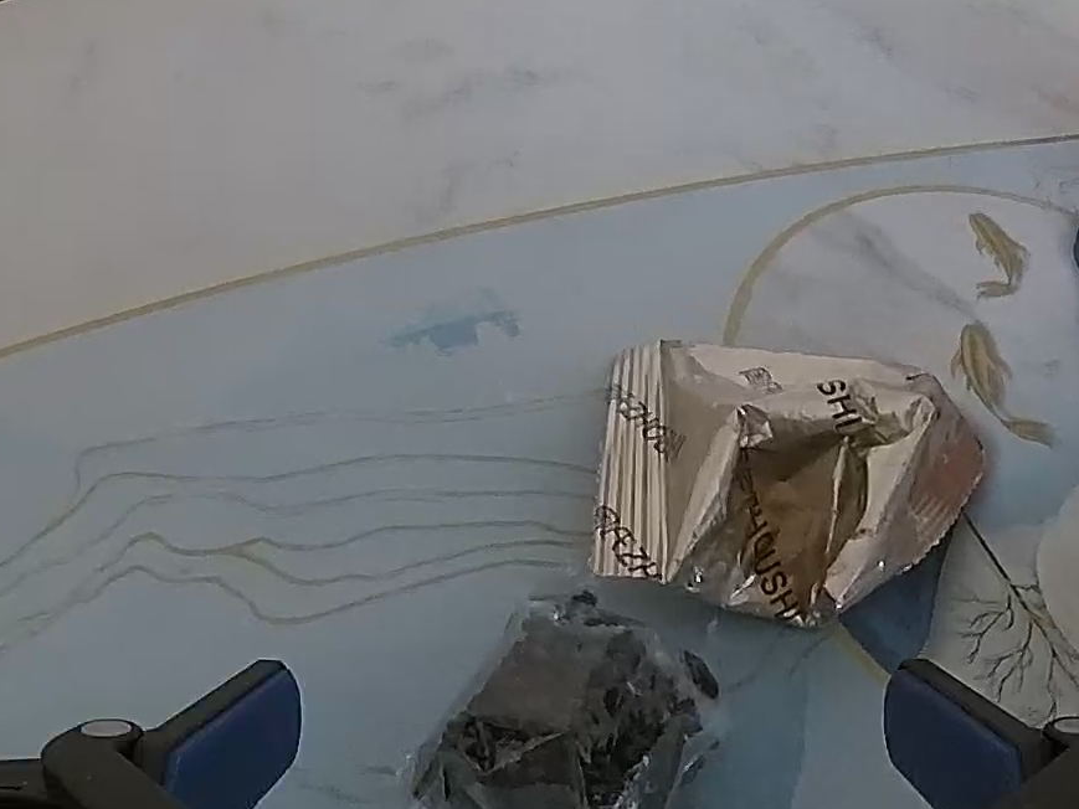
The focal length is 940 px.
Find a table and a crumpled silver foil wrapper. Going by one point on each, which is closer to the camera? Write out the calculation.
Table: at (356, 118), depth ≈ 31.8 cm
Crumpled silver foil wrapper: at (779, 490), depth ≈ 18.6 cm
Compare the depths: 18.6 < 31.8
Answer: crumpled silver foil wrapper
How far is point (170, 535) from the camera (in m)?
0.200
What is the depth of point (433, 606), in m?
0.196
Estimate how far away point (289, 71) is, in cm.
33.9
